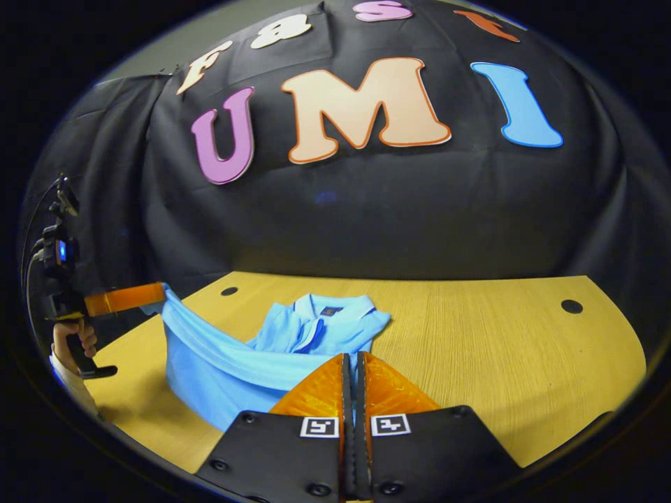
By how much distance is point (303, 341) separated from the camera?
1.122ft

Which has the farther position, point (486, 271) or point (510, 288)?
point (486, 271)

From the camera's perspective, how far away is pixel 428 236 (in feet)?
1.59

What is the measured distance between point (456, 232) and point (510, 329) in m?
0.28

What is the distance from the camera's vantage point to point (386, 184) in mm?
464

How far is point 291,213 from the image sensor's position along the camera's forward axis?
56.4 cm

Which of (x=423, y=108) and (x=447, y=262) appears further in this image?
(x=447, y=262)

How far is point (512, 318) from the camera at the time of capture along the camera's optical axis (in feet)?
0.95

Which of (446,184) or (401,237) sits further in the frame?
(401,237)

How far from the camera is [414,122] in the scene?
38.4cm

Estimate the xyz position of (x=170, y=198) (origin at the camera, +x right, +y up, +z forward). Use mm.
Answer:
(-668, 242, 688)

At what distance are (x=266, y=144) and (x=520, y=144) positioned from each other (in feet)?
2.05

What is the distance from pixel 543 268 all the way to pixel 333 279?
60.9 cm

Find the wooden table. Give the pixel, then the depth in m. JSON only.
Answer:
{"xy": [499, 349], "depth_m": 0.234}

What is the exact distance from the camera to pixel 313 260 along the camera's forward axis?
61.0cm

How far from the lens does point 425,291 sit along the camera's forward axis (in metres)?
0.47

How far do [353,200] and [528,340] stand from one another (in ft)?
1.57

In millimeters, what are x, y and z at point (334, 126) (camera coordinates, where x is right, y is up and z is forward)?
(-8, 322, 435)

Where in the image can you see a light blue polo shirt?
[219,370]
